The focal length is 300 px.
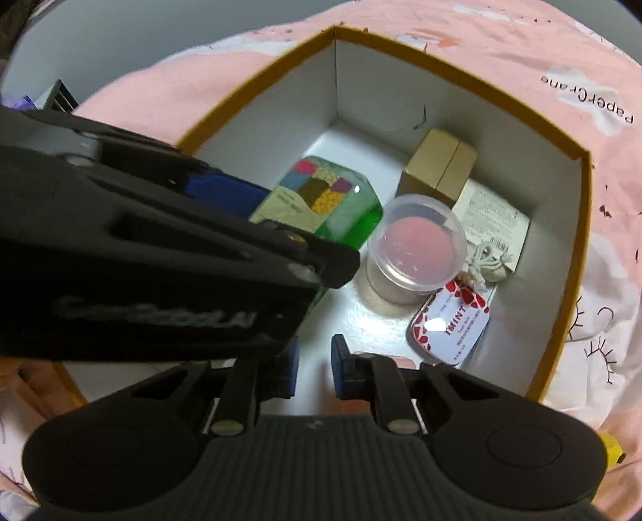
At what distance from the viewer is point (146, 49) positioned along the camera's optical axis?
0.67m

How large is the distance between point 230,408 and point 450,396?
0.176ft

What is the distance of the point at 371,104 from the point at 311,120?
5.5 centimetres

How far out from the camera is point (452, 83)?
0.17 metres

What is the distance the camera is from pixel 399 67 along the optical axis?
185 millimetres

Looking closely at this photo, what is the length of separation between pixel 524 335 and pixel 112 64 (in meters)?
1.13

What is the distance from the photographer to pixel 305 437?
0.170 ft

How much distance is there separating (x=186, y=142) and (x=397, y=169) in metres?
0.18

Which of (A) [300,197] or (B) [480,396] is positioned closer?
(B) [480,396]

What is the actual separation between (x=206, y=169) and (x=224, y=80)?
0.621ft

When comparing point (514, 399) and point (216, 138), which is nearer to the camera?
point (514, 399)

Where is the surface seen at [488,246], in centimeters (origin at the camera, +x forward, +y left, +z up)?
(19.8, -13.0, 1.7)

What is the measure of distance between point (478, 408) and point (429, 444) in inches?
0.68

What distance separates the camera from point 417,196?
0.612 ft

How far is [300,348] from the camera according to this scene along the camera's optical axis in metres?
0.21

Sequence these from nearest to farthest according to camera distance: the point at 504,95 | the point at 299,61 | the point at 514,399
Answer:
the point at 514,399, the point at 504,95, the point at 299,61

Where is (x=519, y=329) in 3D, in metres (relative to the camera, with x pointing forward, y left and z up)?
(0.145, -0.120, -0.035)

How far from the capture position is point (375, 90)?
21.8 centimetres

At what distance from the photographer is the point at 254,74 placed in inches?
6.24

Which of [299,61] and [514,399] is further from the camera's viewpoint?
[299,61]

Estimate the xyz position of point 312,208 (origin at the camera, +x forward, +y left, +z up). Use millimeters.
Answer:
(124, 1, 25)

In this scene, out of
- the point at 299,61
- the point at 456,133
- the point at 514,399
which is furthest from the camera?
the point at 456,133

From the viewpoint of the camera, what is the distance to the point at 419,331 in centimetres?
19.9
